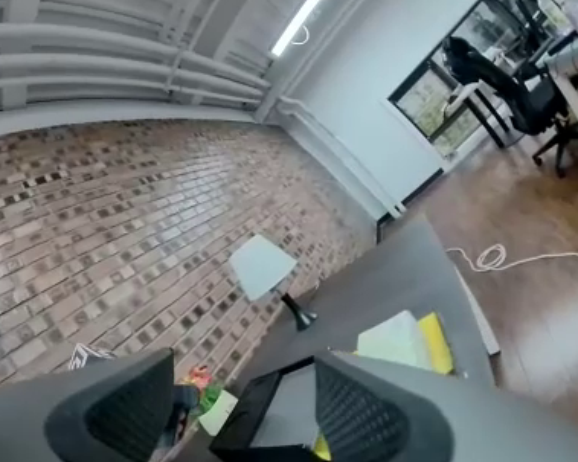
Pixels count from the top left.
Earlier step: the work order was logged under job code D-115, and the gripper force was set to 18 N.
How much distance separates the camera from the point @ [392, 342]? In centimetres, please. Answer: Its depth is about 30.0 centimetres.
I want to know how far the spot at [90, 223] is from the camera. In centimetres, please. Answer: It's about 71.8 centimetres away.
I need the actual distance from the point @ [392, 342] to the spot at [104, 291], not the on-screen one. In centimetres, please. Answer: Somewhere around 85.4 centimetres.
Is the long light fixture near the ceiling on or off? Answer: Switched on
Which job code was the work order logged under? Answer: The work order was logged under job code D-115.
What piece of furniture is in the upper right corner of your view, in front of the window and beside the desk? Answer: It is a black office chair on wheels.
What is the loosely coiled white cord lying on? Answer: The white cord is lying on the wooden floor.
